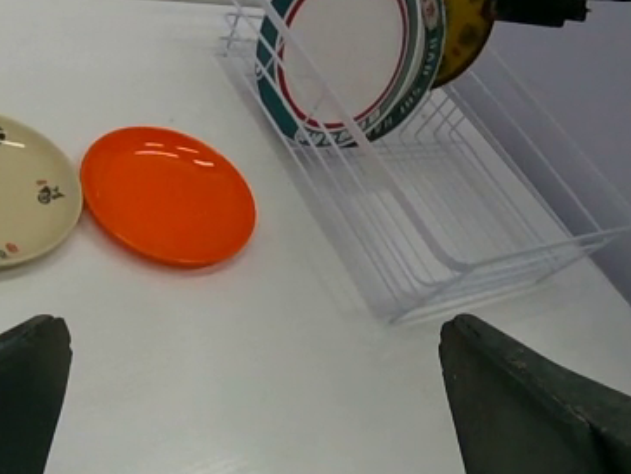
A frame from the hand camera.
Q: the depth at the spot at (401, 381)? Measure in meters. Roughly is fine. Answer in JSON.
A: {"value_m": 0.56}
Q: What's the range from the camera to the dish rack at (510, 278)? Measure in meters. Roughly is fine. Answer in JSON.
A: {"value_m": 0.73}
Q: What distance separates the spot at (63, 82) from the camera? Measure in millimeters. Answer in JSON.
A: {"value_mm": 611}
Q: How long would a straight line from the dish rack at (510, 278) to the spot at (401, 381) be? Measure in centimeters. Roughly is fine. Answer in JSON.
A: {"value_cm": 23}
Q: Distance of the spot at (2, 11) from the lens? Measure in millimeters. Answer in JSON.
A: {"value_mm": 636}
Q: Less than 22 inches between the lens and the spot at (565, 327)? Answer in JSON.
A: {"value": false}
